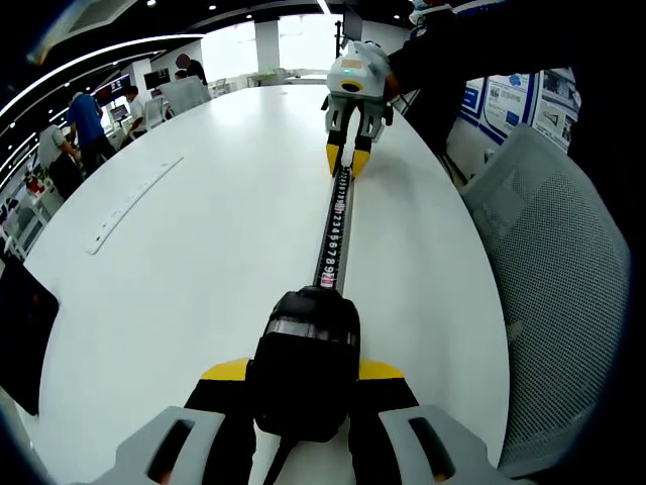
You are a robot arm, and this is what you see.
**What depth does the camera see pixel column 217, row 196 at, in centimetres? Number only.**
28.1

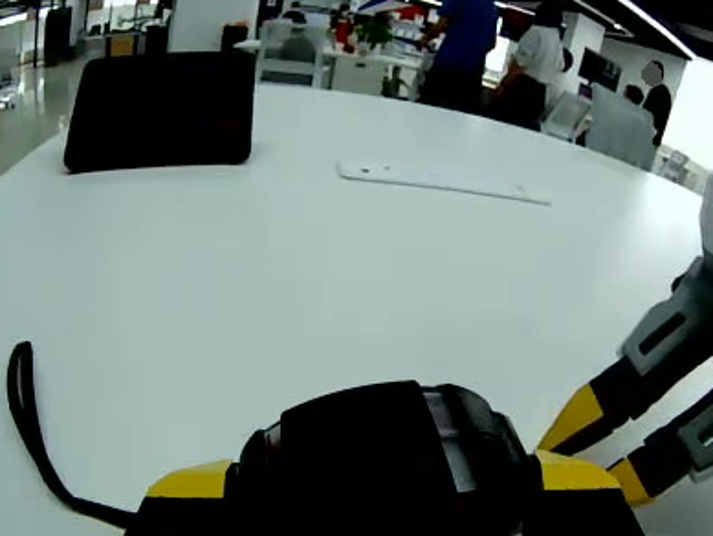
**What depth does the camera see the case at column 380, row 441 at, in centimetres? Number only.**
7.5

